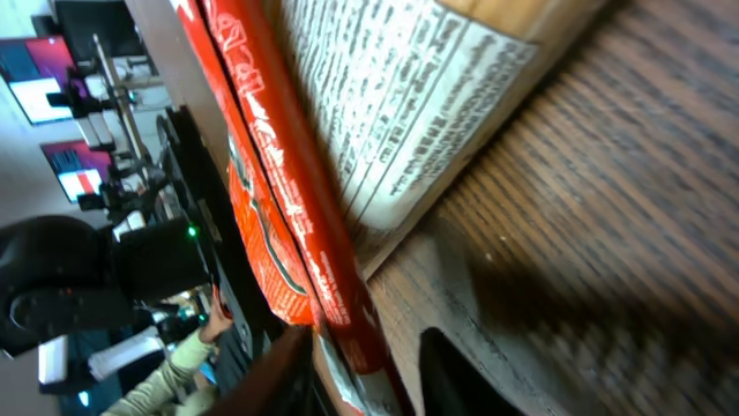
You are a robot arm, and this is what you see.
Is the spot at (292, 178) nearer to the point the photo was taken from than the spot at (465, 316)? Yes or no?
yes
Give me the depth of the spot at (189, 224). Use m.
0.315 meters
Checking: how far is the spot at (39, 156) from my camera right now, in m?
2.235 meters
